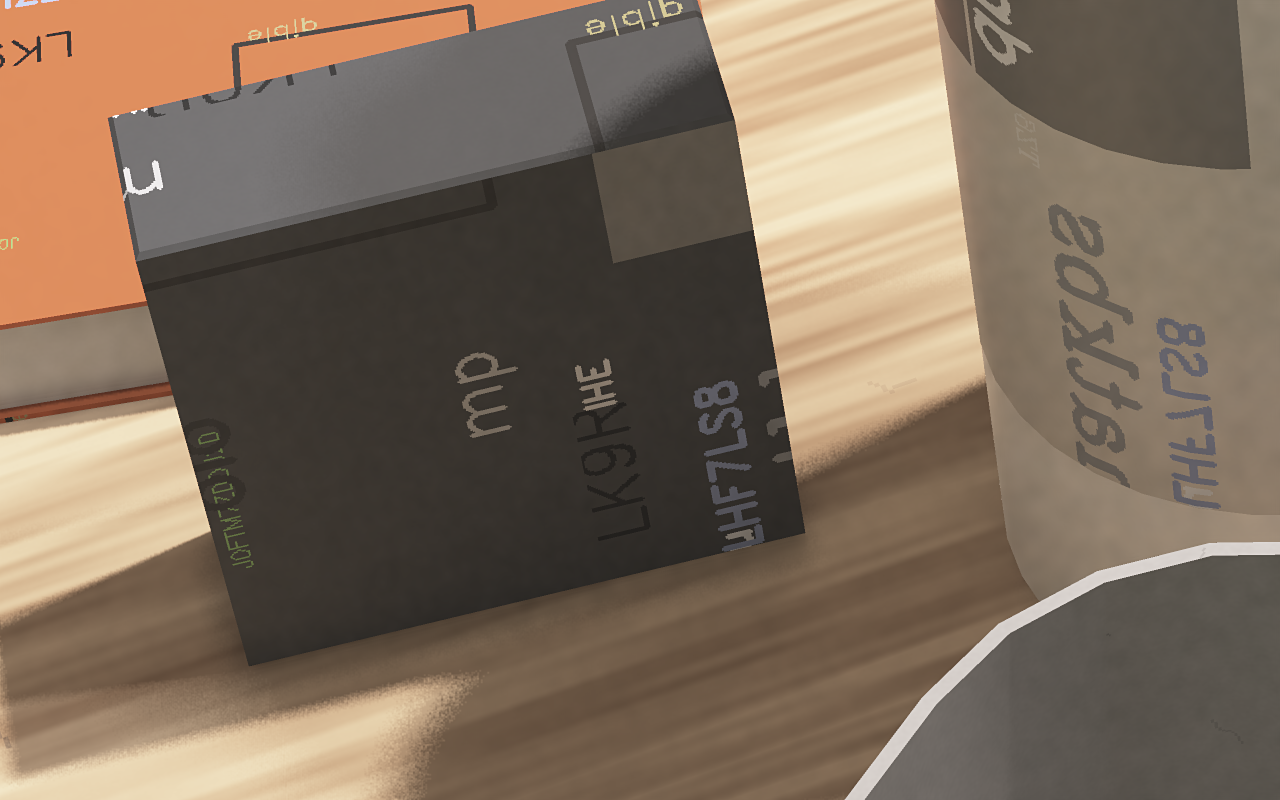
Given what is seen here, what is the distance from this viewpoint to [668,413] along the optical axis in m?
0.800

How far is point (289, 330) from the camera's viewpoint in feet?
2.541

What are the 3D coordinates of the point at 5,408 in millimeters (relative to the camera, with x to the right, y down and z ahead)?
(-95, 1, 861)

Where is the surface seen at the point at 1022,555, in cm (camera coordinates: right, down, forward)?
(5.4, 2.2, 80.6)

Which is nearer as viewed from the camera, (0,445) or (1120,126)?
(1120,126)

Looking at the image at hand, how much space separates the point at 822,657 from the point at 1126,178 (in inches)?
4.40

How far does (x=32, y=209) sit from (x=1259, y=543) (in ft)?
0.799

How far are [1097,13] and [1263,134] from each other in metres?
0.026

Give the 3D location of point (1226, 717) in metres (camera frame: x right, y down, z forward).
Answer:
(0.073, 0.039, 0.712)

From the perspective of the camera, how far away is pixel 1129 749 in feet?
2.338

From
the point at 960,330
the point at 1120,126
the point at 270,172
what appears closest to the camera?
the point at 1120,126

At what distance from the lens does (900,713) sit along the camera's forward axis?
0.797 metres

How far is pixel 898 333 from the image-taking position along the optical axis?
2.783 ft

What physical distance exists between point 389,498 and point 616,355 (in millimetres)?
39

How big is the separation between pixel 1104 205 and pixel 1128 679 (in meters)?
0.064

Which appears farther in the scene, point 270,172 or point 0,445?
point 0,445

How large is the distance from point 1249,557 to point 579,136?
0.123 metres

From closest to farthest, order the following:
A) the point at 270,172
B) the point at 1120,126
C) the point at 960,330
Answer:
the point at 1120,126 → the point at 270,172 → the point at 960,330

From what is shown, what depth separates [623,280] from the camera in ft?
2.559

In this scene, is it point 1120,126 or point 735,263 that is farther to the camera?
point 735,263

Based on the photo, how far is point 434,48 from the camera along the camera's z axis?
30.73 inches

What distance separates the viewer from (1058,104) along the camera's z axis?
2.360 feet

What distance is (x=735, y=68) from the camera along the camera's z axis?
0.893 metres
